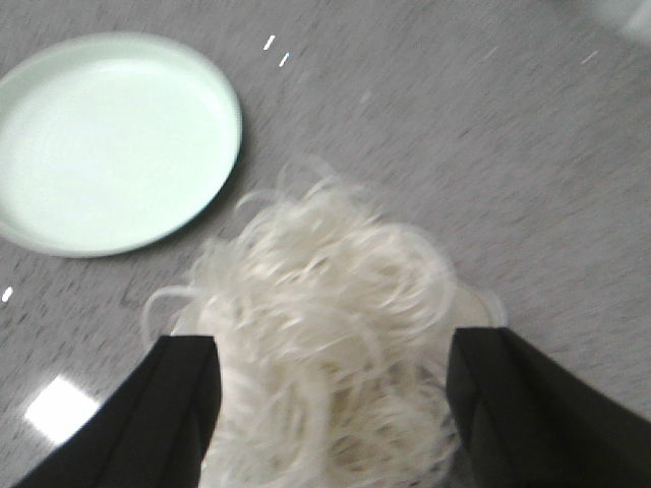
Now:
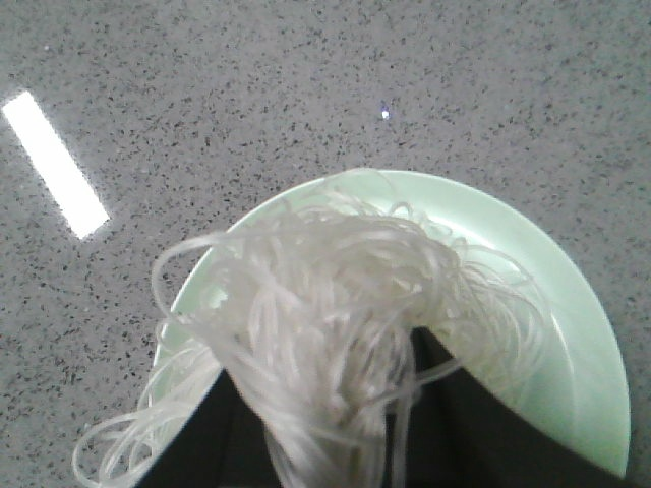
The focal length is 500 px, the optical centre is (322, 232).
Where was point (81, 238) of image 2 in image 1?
out of view
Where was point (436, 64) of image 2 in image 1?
out of view
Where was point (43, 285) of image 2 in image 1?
out of view
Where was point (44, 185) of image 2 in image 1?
out of view
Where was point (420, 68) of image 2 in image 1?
out of view
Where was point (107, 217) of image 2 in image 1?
out of view
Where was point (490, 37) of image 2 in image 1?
out of view
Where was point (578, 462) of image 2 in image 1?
on the gripper
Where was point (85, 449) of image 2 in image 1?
out of view
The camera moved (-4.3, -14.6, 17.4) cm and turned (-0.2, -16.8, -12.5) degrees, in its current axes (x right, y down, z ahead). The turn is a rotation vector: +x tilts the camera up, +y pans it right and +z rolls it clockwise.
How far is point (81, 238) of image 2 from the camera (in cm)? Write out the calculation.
Match in image 1: out of view, so can't triangulate
Estimated depth ~ 26.9 cm
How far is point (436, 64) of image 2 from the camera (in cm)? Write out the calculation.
Match in image 1: out of view, so can't triangulate
Estimated depth ~ 28.4 cm
